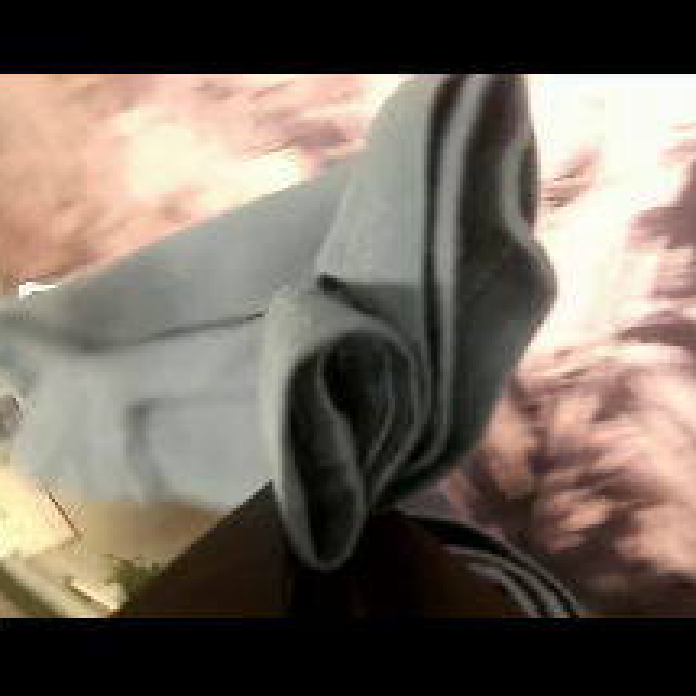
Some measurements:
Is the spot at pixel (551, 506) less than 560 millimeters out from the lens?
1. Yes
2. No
1
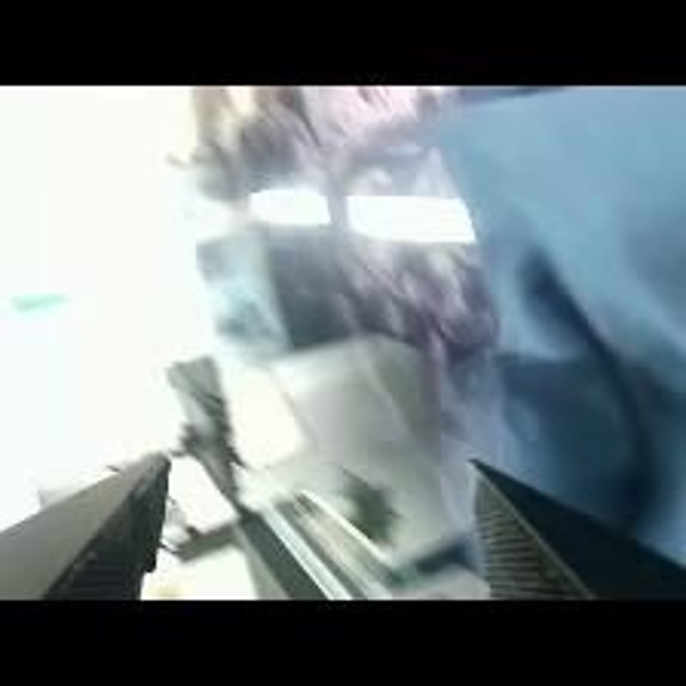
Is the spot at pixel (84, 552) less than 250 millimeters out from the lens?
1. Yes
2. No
1
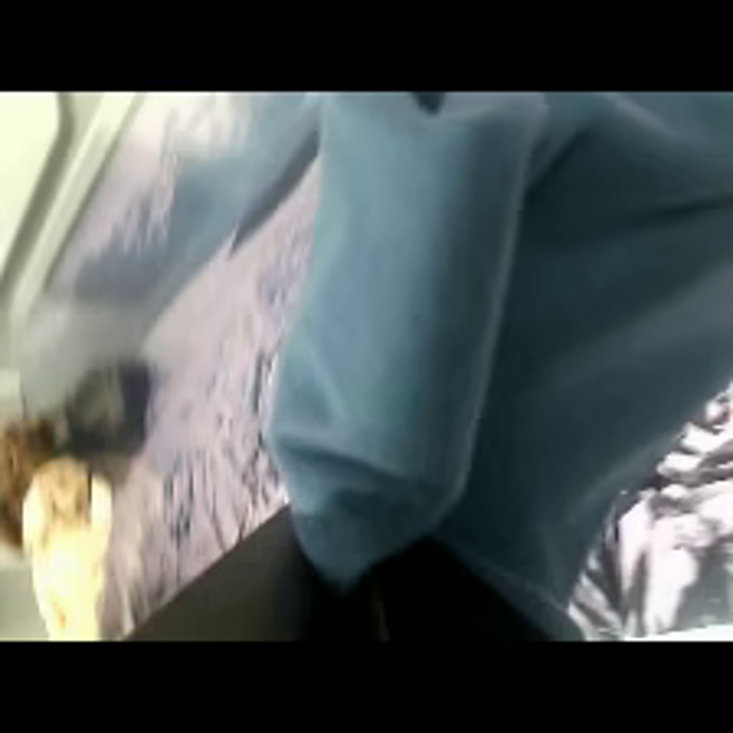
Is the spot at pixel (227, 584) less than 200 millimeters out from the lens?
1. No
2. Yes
2
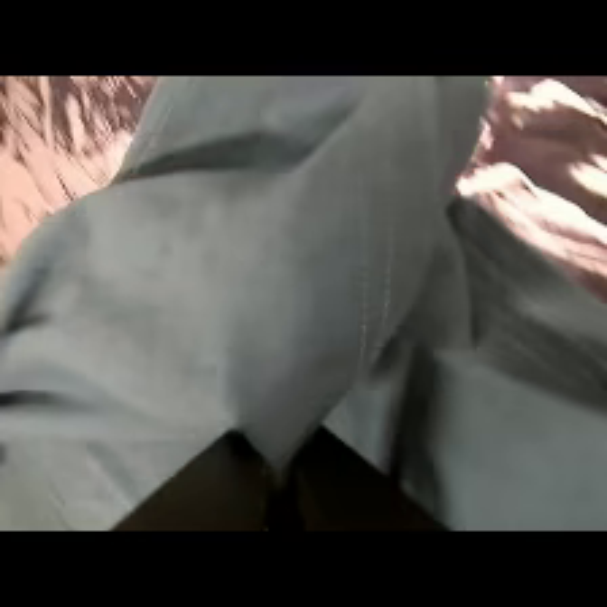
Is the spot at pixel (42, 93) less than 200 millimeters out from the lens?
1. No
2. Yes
1
